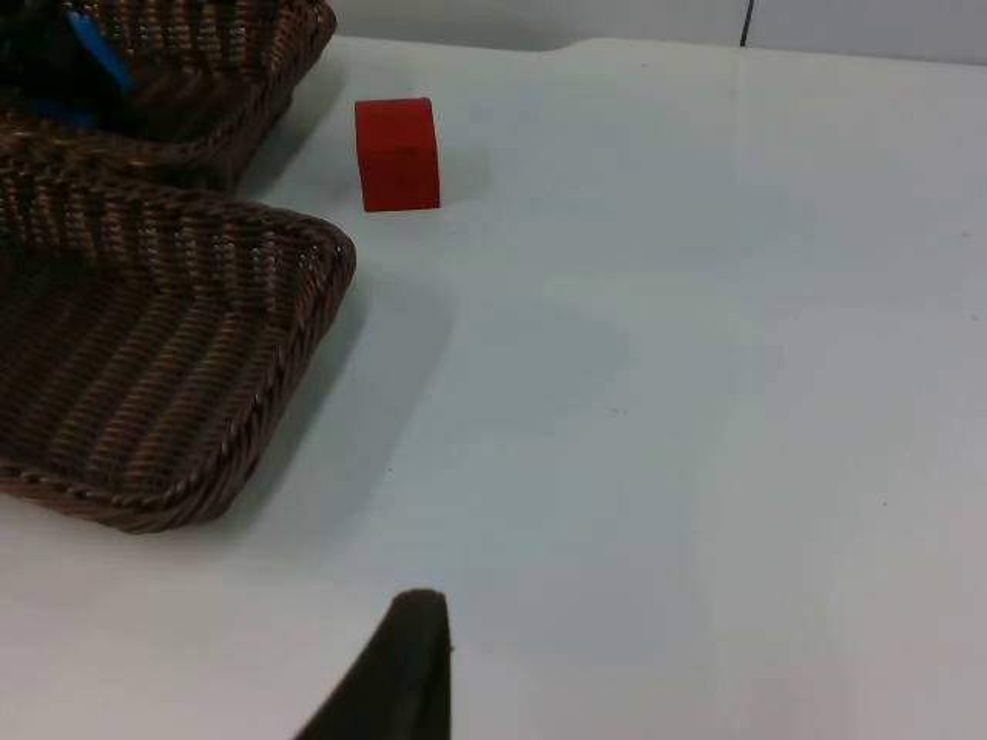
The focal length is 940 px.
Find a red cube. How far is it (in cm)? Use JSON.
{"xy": [398, 151], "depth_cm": 56.2}
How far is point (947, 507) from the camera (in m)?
0.452
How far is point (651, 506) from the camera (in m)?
0.453
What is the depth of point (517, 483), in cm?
46.2
